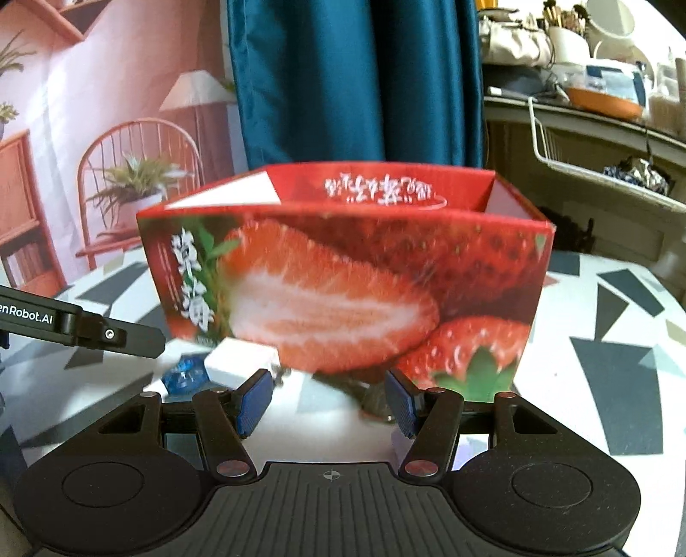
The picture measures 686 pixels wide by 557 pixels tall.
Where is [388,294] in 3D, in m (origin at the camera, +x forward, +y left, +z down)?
(0.183, -0.034, -0.003)

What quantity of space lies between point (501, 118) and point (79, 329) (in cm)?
67.7

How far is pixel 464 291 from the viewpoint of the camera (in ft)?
0.541

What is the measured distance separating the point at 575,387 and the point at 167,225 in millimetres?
348

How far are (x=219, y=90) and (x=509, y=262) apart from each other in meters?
1.038

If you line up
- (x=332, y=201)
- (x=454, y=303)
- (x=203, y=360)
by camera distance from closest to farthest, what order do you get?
(x=454, y=303) < (x=203, y=360) < (x=332, y=201)

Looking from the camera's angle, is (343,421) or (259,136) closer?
(343,421)

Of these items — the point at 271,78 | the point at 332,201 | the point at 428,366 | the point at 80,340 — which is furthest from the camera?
the point at 271,78

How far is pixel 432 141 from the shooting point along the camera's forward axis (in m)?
0.448

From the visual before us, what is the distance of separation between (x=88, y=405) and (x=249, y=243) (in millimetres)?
202

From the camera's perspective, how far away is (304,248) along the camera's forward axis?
0.619 feet

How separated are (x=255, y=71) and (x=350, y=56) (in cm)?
16.5

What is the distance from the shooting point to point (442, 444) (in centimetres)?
6.5

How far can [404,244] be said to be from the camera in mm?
165

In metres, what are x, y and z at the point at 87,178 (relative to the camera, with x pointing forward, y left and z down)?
(0.694, 0.713, -0.359)

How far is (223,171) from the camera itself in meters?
0.951

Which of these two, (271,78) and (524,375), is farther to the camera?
(271,78)

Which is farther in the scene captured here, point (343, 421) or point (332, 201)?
point (332, 201)

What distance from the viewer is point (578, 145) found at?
413 mm

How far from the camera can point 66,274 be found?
0.748 meters

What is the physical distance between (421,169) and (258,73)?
0.335 meters

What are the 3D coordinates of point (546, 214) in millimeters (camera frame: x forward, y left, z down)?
(730, -617, -243)

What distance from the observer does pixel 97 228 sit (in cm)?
77.3
